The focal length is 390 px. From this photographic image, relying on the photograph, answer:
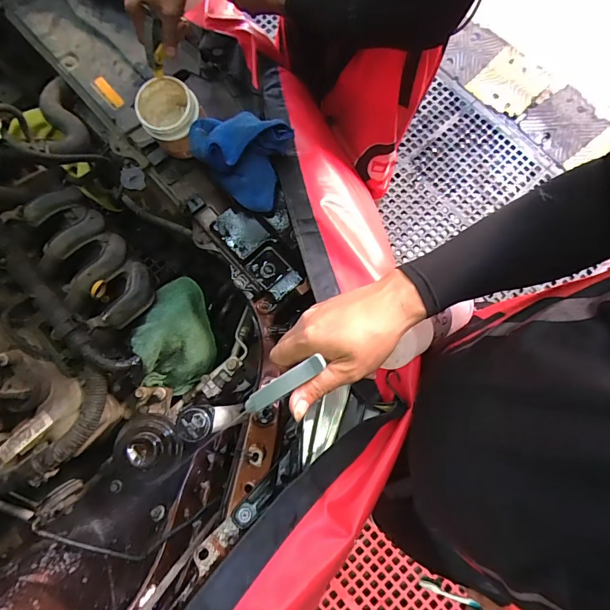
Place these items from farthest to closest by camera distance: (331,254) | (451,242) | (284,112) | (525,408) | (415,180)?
(415,180), (284,112), (331,254), (451,242), (525,408)

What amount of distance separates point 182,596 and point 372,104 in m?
0.730

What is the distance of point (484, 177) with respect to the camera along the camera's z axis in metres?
1.456

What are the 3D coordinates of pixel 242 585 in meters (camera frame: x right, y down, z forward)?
(-0.068, 0.306, 0.423)

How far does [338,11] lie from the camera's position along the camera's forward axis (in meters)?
0.457

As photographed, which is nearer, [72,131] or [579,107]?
[72,131]

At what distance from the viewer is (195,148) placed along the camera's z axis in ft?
1.887

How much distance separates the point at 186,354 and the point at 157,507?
24.2 cm

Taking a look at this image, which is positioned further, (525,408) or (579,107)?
(579,107)

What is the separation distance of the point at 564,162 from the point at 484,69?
0.487 meters

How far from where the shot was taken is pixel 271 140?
607 millimetres

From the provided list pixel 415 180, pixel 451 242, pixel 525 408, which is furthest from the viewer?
pixel 415 180

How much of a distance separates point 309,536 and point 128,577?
0.273 meters

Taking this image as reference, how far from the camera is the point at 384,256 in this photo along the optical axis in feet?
2.009

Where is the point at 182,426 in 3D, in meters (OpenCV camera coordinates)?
(-0.172, 0.170, 0.543)

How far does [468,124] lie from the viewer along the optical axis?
58.80 inches

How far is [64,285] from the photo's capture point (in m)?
0.689

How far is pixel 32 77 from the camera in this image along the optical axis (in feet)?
2.866

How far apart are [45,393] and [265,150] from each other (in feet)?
1.630

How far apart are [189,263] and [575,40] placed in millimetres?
1458

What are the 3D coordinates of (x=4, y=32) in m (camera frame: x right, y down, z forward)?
(-0.613, -0.556, 0.792)

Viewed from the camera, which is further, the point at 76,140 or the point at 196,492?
the point at 76,140

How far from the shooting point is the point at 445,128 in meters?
1.490
